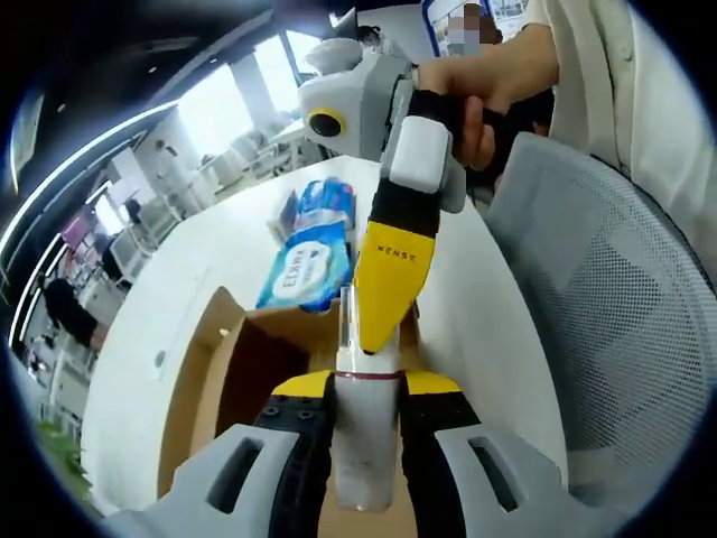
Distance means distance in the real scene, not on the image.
| the spot at x=313, y=287 distance from the spot at x=285, y=274 | 58 mm. |
| depth reading for the spot at x=313, y=287 | 271 mm. |
| camera-nearest of the spot at x=251, y=362 and the spot at x=168, y=326 | The spot at x=251, y=362. |
| measured depth of the spot at x=407, y=395 | 85 mm. |
| the spot at x=174, y=182 ↔ the spot at x=251, y=362 distance | 3542 mm. |
| the spot at x=174, y=182 observed depth | 2289 mm. |
